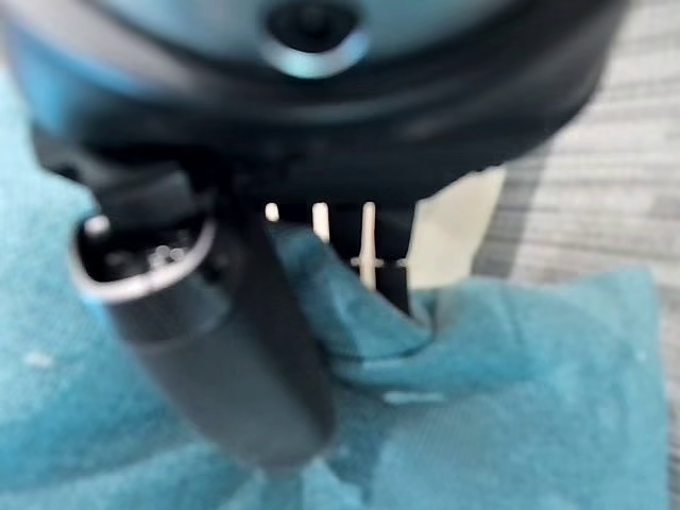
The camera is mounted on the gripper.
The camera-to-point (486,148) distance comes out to 6.6 centimeters.
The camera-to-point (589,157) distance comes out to 51.8 centimeters.
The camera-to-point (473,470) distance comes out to 10.7 centimeters.
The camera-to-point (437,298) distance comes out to 11.2 centimeters.
